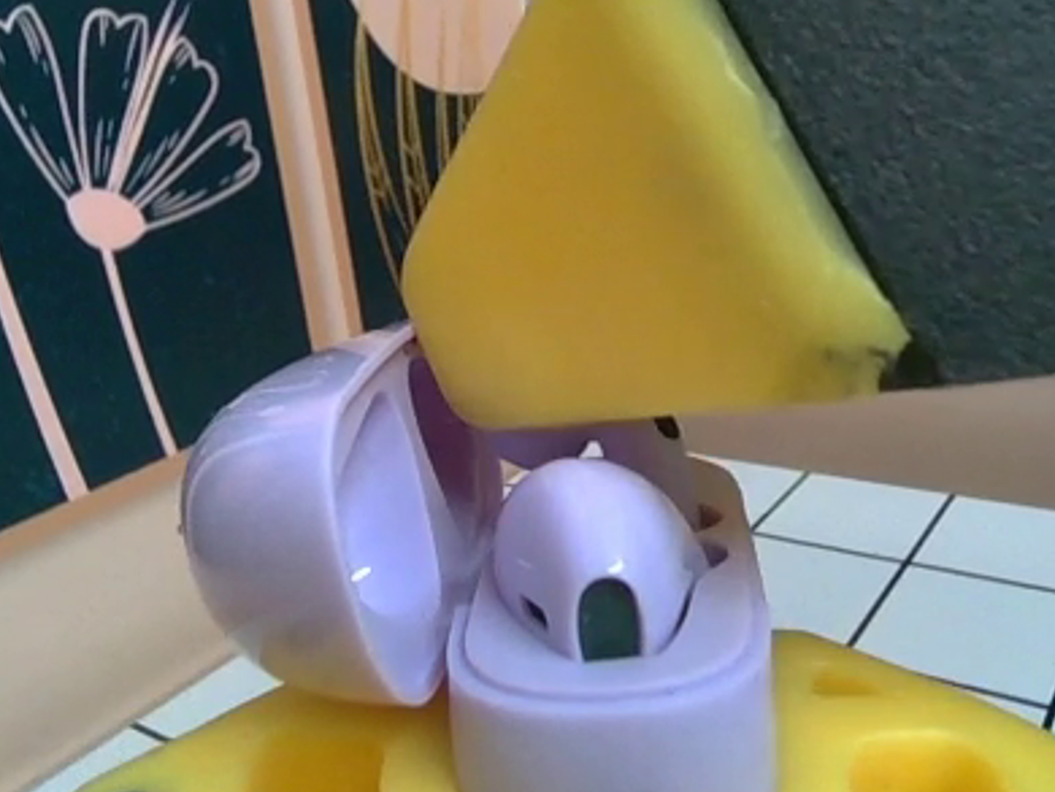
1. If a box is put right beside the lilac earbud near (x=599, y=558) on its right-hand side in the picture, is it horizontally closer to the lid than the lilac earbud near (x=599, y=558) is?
No.
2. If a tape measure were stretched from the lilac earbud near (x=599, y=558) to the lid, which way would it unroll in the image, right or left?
Left.
